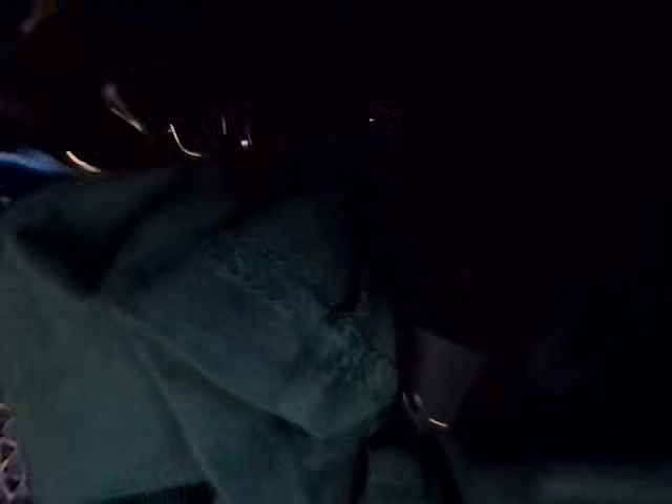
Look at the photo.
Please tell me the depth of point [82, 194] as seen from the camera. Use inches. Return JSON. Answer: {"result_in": 3.4}
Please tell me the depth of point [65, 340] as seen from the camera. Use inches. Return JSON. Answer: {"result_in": 2.9}
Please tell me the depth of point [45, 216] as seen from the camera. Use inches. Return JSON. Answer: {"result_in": 3.1}
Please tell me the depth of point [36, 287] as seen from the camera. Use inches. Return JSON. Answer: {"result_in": 2.9}
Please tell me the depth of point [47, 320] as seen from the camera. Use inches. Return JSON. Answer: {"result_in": 2.9}
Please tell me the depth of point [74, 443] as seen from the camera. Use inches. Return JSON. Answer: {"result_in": 2.8}
